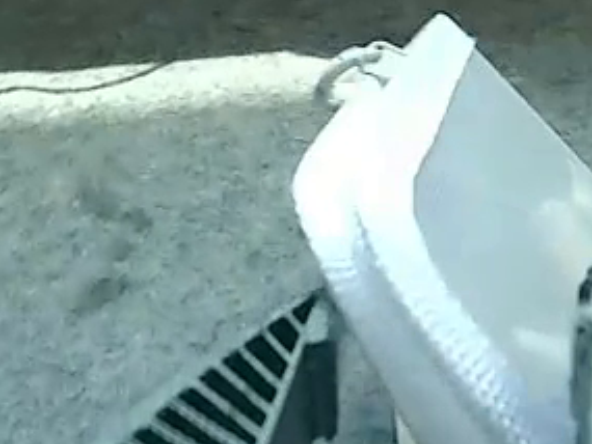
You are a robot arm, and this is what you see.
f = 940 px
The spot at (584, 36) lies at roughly 15in from the camera.
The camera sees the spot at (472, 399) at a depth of 4in.
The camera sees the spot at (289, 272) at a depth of 13in.
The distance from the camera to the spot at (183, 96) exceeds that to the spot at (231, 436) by 11in.
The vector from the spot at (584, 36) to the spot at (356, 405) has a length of 8in.
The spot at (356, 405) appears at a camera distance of 11in.
